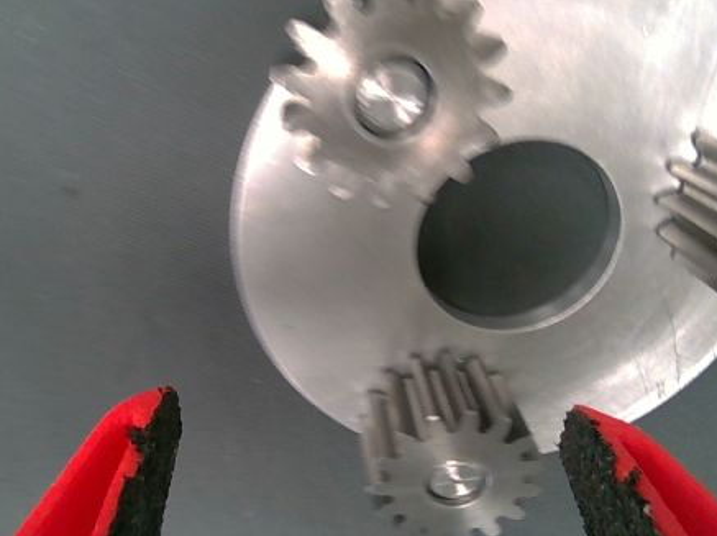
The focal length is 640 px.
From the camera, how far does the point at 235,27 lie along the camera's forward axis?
0.444 ft

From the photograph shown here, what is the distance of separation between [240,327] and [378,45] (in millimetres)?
81

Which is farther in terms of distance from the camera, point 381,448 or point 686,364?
point 686,364

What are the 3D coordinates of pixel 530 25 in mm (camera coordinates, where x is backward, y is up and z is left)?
(-135, 51, -36)

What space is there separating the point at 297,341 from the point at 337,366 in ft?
0.041

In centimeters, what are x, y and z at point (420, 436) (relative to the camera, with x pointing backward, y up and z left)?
(-14.7, -3.9, -1.4)

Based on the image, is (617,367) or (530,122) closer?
(530,122)

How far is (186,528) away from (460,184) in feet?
0.441

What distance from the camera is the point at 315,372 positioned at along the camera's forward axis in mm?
165

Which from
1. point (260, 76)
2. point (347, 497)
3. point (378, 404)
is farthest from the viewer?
point (347, 497)

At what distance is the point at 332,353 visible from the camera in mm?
163

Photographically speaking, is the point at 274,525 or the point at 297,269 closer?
the point at 297,269

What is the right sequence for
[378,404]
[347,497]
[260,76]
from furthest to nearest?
[347,497] > [378,404] > [260,76]

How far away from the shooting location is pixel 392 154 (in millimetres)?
126

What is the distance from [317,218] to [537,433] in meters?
0.088

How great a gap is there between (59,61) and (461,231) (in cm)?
10.0

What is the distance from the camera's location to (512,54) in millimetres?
137

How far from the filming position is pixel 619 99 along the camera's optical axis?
144 mm

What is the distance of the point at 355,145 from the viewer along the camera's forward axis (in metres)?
0.126

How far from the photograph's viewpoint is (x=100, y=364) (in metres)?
0.167

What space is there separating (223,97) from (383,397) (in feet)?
0.277

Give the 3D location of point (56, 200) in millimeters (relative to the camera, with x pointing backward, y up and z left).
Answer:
(-147, 16, 72)

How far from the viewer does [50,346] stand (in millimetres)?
163
